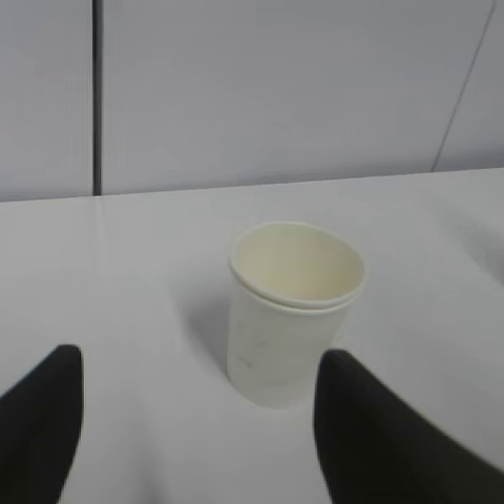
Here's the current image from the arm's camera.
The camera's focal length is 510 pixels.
Does the cup fit in 2.5 cm of space side to side? Return JSON.
Answer: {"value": false}
How far back from the lens is the cup (cm)? Return JSON.
Answer: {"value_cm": 30.0}
So how long's the cup (cm)? Return JSON.
Answer: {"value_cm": 10.4}
